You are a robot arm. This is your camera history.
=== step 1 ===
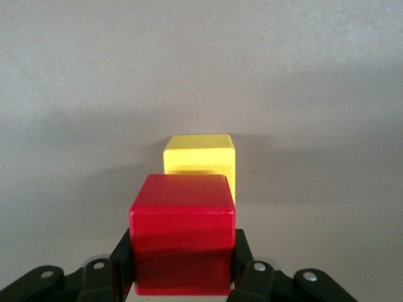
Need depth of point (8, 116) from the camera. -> 0.244 m.
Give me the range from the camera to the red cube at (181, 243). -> 0.132 m.
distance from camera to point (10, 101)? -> 0.240 m.
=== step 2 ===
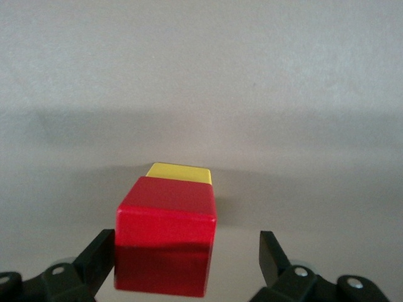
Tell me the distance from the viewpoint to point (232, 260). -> 0.242 m.
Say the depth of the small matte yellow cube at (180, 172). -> 0.197 m.
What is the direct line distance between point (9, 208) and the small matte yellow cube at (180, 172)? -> 0.178 m.
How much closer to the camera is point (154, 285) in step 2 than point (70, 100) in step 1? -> 0.100 m.
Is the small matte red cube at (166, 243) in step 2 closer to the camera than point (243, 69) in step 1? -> Yes.
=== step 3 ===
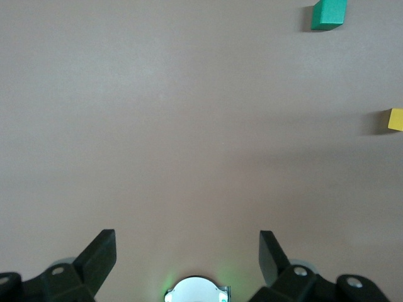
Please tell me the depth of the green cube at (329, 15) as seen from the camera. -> 0.506 m.
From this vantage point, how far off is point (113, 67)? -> 0.591 m.
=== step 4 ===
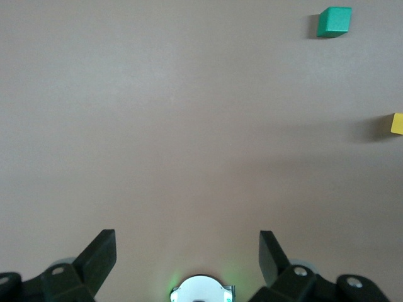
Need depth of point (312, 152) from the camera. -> 0.644 m.
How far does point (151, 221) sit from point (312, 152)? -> 0.488 m.
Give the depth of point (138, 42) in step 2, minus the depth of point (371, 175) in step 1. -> -0.042 m.
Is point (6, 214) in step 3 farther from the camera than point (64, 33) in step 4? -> Yes.
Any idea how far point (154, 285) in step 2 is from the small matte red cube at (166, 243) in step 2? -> 0.029 m.
